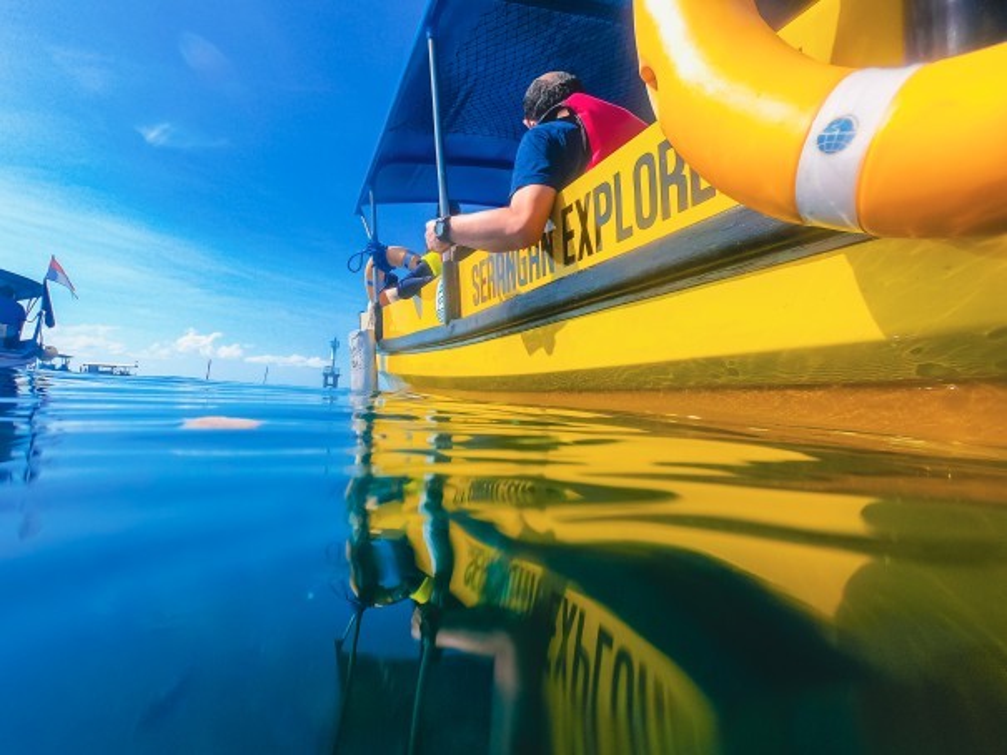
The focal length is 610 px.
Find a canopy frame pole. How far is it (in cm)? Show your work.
Location: (443, 185)
Edge pixels: (430, 32), (453, 318)
Size in pixels = sqrt((453 - 430)**2 + (318 - 32)**2) = 287 px
Physical size ~ 125.5 cm
Distance from the camera = focal length * physical size / size in pixels = 610 * 125.5 / 287 = 266.7 cm
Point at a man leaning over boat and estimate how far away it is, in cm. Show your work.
Location: (541, 165)
Edge pixels: (445, 251), (600, 100)
Size in pixels = sqrt((600 - 445)**2 + (251 - 100)**2) = 216 px
Physical size ~ 72.5 cm
Distance from the camera = focal length * physical size / size in pixels = 610 * 72.5 / 216 = 204.7 cm
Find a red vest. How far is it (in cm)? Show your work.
Location: (603, 125)
Edge pixels: (570, 95), (623, 143)
Size in pixels = sqrt((623 - 570)**2 + (143 - 95)**2) = 72 px
Physical size ~ 24.2 cm
Distance from the camera = focal length * physical size / size in pixels = 610 * 24.2 / 72 = 205.0 cm
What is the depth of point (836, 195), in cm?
106.4
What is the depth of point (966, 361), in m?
1.182
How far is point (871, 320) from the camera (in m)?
1.249
